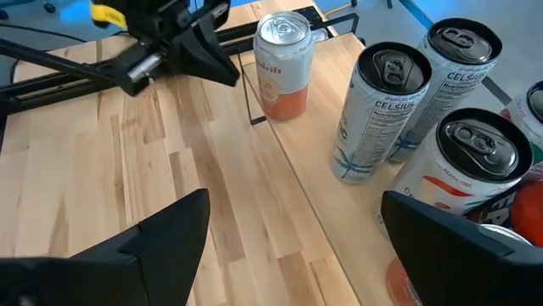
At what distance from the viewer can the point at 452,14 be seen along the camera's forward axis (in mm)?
2051

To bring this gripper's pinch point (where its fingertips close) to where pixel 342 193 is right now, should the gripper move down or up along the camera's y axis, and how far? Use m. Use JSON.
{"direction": "down", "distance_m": 0.028}

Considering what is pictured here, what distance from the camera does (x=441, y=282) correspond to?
7.5 centimetres

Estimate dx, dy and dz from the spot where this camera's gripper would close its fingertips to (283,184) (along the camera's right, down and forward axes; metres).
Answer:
(0.001, 0.036, 0.380)

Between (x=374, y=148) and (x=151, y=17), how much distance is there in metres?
0.266

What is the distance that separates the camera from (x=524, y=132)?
0.186 meters

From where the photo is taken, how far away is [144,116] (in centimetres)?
57.7

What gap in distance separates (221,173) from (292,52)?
0.288 meters

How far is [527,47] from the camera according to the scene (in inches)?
72.43

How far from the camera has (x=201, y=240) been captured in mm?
95

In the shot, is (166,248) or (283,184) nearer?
(166,248)

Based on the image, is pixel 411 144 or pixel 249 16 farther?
pixel 249 16

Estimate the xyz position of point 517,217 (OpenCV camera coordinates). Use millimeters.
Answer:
(175, 47, 199)

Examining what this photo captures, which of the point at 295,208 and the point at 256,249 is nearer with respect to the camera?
the point at 256,249

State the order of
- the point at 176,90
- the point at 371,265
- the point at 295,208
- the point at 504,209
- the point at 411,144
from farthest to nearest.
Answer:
the point at 176,90
the point at 295,208
the point at 411,144
the point at 371,265
the point at 504,209

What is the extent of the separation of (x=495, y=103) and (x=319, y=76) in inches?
67.74

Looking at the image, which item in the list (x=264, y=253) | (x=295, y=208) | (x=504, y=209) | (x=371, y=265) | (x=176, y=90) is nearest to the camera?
(x=504, y=209)

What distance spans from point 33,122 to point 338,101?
2.079 feet

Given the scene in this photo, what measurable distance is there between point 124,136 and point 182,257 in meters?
0.554

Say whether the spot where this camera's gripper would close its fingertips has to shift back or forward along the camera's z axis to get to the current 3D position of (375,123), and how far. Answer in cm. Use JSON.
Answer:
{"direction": "forward", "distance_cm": 11.1}

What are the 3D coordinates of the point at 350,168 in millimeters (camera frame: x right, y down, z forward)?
(78, 16, 293)

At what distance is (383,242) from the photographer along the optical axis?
0.948 ft

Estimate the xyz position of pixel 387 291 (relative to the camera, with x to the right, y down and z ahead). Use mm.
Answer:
(107, 135, 265)

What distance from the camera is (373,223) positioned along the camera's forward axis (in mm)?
300

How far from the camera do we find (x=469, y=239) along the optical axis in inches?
2.62

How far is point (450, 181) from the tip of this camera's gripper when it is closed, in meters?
0.116

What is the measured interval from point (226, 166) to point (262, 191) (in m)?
0.086
